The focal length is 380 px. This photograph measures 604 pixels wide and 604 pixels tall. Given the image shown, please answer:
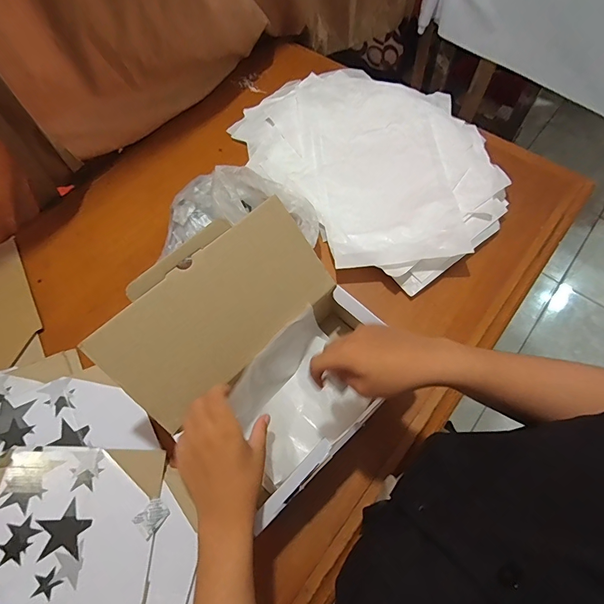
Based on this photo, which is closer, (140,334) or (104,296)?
(140,334)

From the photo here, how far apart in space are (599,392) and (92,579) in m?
0.567

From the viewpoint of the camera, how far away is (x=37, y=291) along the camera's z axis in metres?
0.643

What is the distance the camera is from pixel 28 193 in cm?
69.7

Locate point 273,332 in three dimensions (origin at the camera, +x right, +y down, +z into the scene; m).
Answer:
(-0.037, 0.039, 0.488)

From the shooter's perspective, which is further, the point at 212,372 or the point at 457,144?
the point at 457,144

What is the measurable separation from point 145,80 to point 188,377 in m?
0.597

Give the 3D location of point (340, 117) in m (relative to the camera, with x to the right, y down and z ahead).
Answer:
(0.077, -0.369, 0.755)

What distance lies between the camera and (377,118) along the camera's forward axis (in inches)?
29.60

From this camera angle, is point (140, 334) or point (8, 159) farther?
point (8, 159)

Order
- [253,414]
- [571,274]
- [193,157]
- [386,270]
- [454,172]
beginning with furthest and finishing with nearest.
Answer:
[571,274] > [193,157] > [454,172] > [386,270] > [253,414]

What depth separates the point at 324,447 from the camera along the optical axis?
435 mm

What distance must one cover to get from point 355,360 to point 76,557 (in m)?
0.407

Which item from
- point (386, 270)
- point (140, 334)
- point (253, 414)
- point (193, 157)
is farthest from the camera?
point (193, 157)

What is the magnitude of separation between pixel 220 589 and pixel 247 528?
0.047 metres

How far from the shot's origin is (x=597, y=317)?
140.7 centimetres

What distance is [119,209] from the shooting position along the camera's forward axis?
2.333 ft

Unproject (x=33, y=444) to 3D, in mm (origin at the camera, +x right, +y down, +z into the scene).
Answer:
(-352, 187, 494)

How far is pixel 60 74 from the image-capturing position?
61.0 cm

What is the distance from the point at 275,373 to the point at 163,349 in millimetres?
159

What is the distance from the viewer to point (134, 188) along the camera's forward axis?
73.1cm

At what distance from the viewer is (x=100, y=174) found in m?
0.776

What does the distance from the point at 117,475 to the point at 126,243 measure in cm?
39.4
